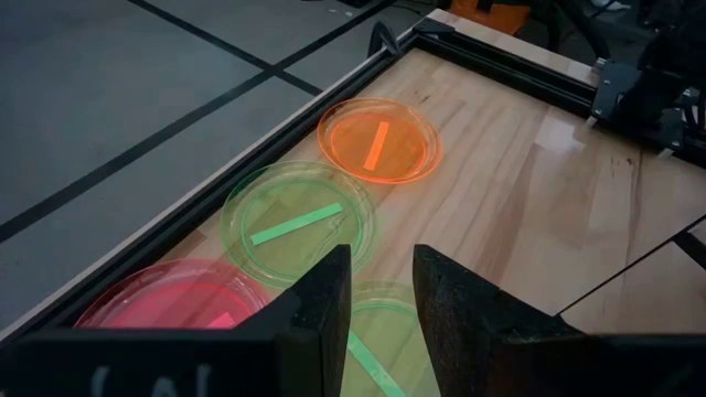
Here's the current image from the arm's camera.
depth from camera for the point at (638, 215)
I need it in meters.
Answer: 0.436 meters
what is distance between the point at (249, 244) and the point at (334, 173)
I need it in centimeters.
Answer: 12.8 centimeters
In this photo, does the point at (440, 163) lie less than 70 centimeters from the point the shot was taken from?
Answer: yes
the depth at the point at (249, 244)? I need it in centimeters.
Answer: 34.4 centimeters
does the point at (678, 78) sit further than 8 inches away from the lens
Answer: yes
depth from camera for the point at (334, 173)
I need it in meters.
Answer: 0.415 meters
